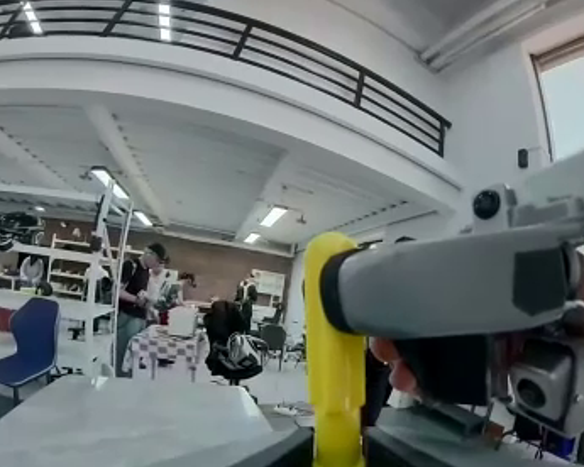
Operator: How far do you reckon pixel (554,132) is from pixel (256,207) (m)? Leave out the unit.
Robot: 4.40
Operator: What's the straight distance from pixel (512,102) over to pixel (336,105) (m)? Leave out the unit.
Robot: 2.17
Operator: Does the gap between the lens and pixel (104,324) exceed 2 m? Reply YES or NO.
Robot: YES
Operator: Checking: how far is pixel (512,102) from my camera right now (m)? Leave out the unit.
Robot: 2.37
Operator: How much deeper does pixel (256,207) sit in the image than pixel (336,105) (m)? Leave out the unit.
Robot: 2.23
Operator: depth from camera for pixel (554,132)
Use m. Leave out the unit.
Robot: 2.06
